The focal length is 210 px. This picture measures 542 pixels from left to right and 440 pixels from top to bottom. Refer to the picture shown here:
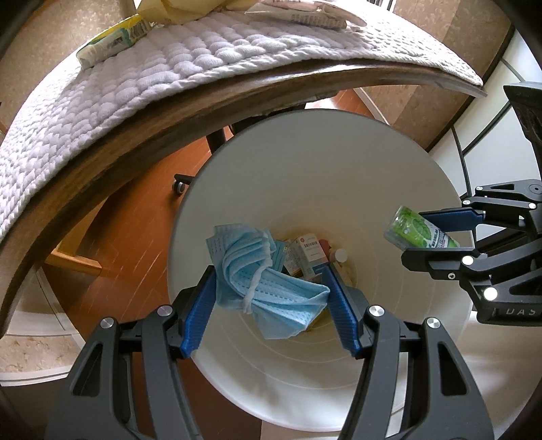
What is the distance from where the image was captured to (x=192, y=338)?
0.063 m

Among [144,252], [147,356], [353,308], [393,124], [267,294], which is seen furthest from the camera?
[393,124]

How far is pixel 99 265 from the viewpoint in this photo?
744 mm

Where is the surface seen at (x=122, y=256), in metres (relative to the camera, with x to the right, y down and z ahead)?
(-0.689, 0.173, 0.793)

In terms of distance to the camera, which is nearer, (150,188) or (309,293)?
(309,293)

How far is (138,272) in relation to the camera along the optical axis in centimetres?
78.0

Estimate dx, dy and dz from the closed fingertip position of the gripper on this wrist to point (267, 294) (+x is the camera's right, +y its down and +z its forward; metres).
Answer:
(0.000, 0.000, -0.039)

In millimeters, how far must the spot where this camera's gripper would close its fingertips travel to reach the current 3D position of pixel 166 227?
866

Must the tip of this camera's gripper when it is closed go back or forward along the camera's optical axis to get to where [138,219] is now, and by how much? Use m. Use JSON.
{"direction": "forward", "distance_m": 0.730}

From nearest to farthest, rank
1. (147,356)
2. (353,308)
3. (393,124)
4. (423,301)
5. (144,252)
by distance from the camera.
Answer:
(147,356), (353,308), (423,301), (144,252), (393,124)

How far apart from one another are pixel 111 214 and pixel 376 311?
1.170 m

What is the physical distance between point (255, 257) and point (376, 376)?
7.5 centimetres

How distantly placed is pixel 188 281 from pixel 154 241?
84.8cm

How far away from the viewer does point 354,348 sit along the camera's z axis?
0.180 ft

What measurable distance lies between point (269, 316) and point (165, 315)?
1.82 inches

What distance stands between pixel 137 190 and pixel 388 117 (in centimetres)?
153.1

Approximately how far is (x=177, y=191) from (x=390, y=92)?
1.363 m

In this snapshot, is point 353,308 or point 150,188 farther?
point 150,188

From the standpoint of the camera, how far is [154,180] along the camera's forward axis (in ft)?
3.088

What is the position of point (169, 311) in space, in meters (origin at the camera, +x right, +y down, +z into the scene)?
(-0.037, 0.035, 0.067)

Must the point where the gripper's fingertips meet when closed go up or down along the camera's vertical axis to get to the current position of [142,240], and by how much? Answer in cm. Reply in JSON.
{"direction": "down", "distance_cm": 6.3}

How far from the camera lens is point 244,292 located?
9.1 centimetres

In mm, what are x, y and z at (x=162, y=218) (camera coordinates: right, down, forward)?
(-492, -5, 875)

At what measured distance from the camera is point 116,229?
2.734 feet

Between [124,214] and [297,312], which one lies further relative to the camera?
[124,214]

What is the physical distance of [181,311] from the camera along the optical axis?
0.071 m

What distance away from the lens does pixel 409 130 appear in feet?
3.205
